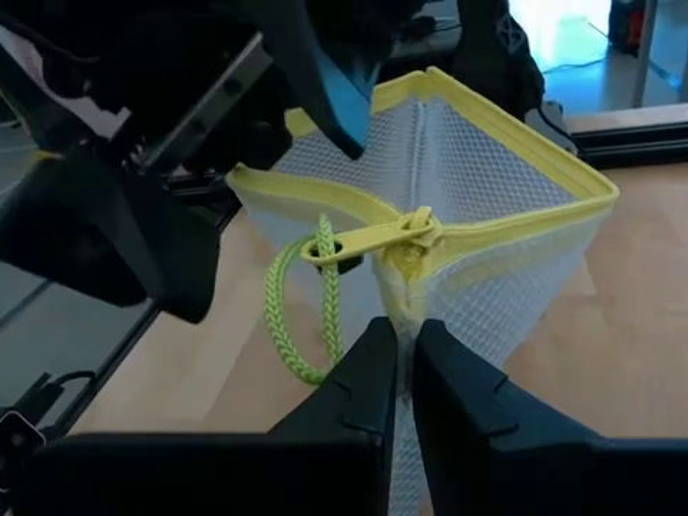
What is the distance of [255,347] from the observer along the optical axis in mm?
417

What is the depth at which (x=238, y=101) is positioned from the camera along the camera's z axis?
17.8cm

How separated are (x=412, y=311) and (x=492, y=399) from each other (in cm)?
4.2

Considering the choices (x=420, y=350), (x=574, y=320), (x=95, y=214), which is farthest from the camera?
(x=574, y=320)

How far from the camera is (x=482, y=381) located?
73mm

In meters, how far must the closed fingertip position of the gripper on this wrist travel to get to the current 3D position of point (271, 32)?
0.096

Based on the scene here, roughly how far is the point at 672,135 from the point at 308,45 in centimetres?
58.4

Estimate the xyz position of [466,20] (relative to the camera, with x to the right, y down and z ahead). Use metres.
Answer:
(0.128, -0.247, 0.481)

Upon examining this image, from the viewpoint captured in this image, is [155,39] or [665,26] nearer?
[155,39]

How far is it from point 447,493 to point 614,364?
0.308m

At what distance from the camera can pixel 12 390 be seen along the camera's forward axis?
5.760ft

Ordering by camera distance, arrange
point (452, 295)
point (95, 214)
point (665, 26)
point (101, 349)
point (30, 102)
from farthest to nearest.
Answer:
point (665, 26) > point (30, 102) > point (101, 349) > point (95, 214) > point (452, 295)

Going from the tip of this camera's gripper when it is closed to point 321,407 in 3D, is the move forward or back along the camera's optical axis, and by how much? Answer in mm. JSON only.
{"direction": "back", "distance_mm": 43}

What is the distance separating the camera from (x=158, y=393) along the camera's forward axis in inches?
15.55

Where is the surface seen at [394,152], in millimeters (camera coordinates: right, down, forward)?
(28, -58, 258)

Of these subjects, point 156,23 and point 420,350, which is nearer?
point 420,350

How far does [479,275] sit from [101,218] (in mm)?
124

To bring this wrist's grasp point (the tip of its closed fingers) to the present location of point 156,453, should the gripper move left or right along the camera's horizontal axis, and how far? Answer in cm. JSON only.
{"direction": "left", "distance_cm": 2.8}

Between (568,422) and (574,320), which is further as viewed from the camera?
(574,320)

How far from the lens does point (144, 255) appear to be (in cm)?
14.4

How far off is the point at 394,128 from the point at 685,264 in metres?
0.302

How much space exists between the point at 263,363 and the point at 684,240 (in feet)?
1.290

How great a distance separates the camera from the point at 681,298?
359 mm

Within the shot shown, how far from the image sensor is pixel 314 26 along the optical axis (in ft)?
0.493

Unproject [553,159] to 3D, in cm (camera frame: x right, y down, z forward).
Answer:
(9.2, -4.3, 20.1)

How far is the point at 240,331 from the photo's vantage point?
17.34 inches

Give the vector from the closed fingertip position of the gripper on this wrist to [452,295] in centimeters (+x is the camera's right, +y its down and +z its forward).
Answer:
(1.6, -0.9, 1.7)
